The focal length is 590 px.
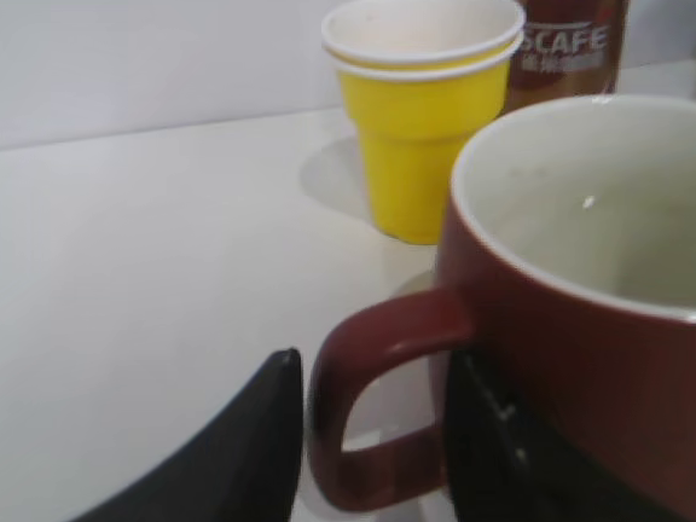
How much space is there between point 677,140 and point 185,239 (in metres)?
0.193

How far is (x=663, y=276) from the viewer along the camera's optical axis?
15.2 centimetres

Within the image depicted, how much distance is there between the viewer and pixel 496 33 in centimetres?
21.3

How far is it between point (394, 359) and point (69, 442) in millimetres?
126

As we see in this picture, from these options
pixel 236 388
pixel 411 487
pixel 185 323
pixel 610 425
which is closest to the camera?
pixel 610 425

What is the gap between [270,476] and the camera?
0.090m

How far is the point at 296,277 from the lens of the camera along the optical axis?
0.233 meters

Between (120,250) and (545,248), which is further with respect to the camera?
(120,250)

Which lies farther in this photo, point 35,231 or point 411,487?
point 35,231

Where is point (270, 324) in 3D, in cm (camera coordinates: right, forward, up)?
(-2.8, 21.5, -2.3)

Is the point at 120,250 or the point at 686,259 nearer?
the point at 686,259

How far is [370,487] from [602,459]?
0.050 metres

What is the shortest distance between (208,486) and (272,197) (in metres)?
0.214

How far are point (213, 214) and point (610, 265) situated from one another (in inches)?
6.92

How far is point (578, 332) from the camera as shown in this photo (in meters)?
0.095

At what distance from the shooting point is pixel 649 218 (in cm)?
15.0

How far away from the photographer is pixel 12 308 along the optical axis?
23.7 cm

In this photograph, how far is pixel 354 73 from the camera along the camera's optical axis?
192mm

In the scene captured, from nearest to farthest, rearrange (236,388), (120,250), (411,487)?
1. (411,487)
2. (236,388)
3. (120,250)

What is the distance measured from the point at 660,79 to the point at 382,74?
0.777 ft

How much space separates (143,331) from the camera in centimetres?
21.9

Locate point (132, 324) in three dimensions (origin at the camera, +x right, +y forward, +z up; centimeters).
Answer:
(-7.9, 22.3, -2.3)

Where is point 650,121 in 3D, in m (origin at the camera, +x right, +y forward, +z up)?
(0.071, 0.139, 0.033)
